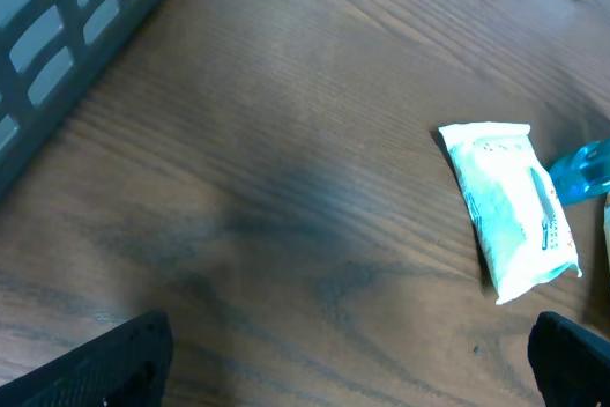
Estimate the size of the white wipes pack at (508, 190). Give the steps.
Actual span: about 11.5 cm
Endpoints: (486, 122), (539, 283)
Span in pixels = sqrt((539 - 486)^2 + (283 - 122)^2) = 169 px
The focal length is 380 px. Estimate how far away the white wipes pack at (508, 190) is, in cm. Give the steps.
Distance from the camera = focal length * actual span / span in pixels = 380 * 11.5 / 169 = 25.9 cm
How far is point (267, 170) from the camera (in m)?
0.216
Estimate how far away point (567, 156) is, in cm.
29.5
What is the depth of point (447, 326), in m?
0.227
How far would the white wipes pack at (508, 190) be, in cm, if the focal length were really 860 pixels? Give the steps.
Distance from the camera = focal length * actual span / span in pixels = 860 * 11.5 / 169 = 58.5 cm
